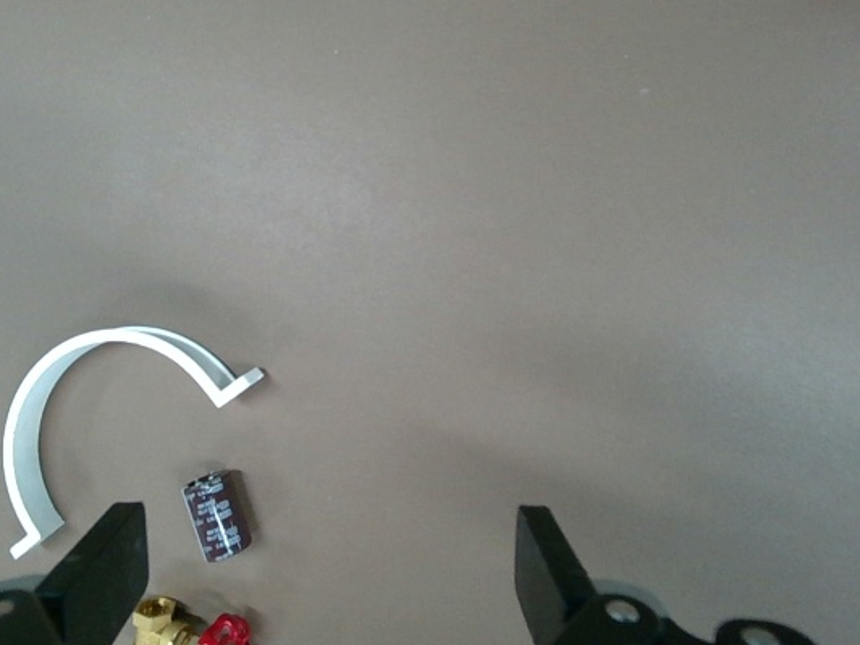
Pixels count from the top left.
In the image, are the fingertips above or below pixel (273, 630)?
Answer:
The fingertips appear above pixel (273, 630) in the image.
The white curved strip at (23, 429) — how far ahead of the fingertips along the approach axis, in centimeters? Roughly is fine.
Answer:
23 cm in the pointing direction.
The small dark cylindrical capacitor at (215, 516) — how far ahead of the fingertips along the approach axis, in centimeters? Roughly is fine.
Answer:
20 cm in the pointing direction.
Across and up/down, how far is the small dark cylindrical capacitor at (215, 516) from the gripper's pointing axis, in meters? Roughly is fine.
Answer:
It's 0.08 m left and 0.08 m down in the gripper's frame.
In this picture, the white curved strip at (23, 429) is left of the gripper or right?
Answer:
Hmm, left.
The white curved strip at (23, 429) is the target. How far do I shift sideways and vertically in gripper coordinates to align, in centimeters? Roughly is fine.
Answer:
The in-plane displacement from the gripper axis to the white curved strip at (23, 429) amounts to 21 cm left and 4 cm down.
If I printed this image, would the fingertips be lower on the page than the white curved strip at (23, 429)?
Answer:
Yes.
